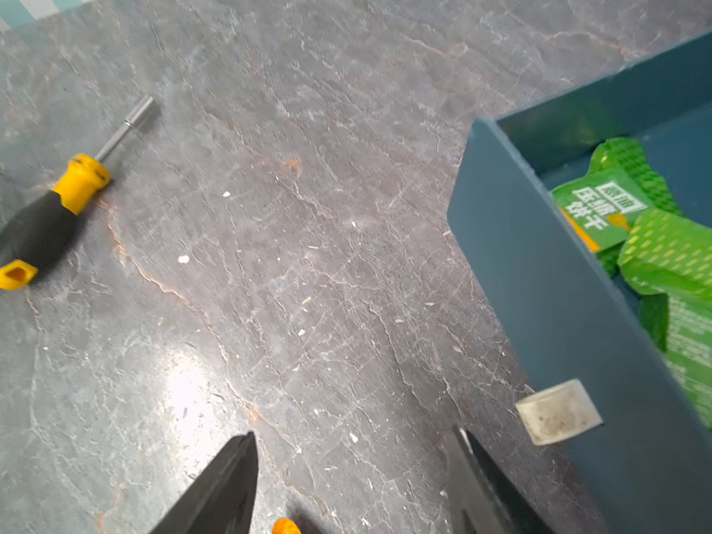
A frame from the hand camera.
Needed: the hand-frame displacement taking the fingertips to the green cookie packet located at (680, 259). (in centimetres) Use signs: + is right and up and forward. -> (+14, +4, +6)
